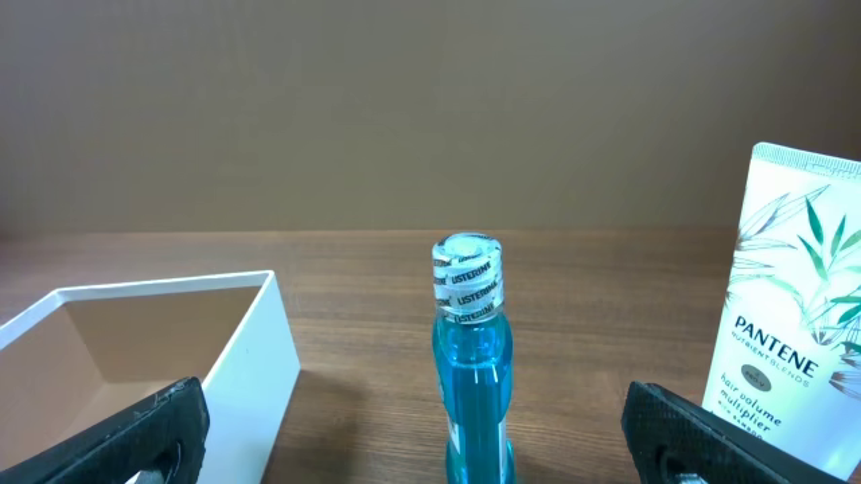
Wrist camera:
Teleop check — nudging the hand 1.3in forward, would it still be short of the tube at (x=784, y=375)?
yes

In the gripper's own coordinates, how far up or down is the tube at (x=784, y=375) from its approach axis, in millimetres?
44mm down

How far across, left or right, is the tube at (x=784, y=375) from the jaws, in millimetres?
136mm right

